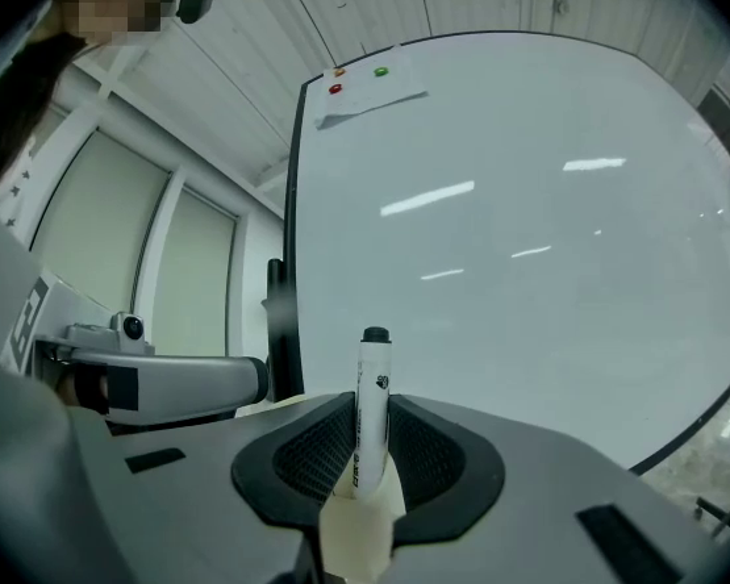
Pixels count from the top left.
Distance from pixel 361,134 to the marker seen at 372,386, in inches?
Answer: That's roughly 12.4 in.
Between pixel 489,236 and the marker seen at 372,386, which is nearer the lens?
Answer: The nearer one is the marker seen at 372,386.
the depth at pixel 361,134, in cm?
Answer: The camera is 24.5 cm from pixel 361,134.
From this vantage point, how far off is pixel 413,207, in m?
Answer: 0.194 m or so.
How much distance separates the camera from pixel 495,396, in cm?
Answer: About 13.4 cm from the camera.
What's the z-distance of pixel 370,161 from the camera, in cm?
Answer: Roughly 22.7 cm.
